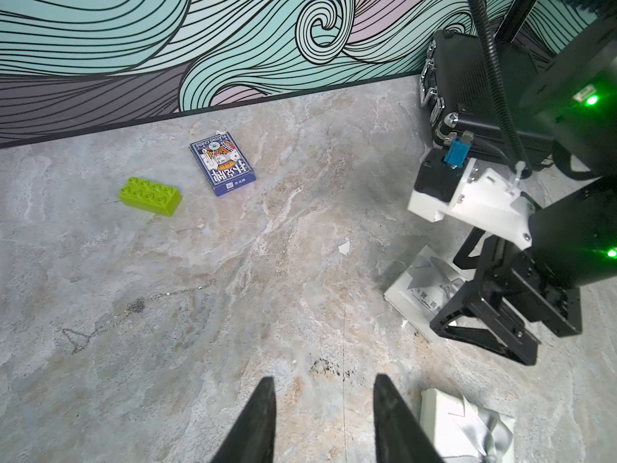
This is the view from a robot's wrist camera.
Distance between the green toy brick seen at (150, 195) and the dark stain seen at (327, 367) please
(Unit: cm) 29.2 centimetres
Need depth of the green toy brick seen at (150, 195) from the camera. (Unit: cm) 34.4 centimetres
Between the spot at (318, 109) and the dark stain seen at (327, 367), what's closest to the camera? the dark stain seen at (327, 367)
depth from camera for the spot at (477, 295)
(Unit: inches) 7.2 inches
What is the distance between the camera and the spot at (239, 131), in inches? 17.4 inches
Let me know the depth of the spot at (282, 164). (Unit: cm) 41.1 centimetres
